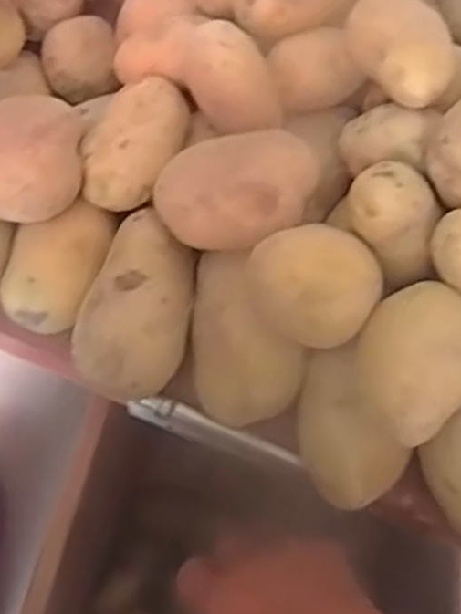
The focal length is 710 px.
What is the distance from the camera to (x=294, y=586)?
34.2 centimetres

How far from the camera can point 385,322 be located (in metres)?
0.32

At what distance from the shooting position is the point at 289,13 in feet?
1.20

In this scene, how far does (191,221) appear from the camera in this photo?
1.138 feet

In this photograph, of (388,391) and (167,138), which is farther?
(167,138)

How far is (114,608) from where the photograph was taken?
63.1cm

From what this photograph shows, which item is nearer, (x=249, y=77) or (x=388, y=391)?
(x=388, y=391)

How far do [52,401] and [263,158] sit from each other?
1.785 ft

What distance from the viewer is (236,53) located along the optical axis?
361 millimetres

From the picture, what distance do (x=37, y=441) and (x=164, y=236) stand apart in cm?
49.2

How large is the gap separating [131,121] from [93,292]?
94 millimetres

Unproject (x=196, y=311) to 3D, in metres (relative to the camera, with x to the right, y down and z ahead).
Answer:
(-0.017, 0.000, 0.375)

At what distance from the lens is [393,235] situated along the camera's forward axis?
33.9 centimetres

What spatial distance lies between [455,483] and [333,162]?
6.83 inches

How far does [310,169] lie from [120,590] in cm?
44.1

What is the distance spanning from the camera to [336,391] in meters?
0.34

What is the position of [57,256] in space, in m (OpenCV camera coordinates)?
(-0.090, -0.028, 0.372)

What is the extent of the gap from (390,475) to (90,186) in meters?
0.20

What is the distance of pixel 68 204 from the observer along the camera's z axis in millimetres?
366

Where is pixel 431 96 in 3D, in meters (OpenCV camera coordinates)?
(0.103, -0.108, 0.343)
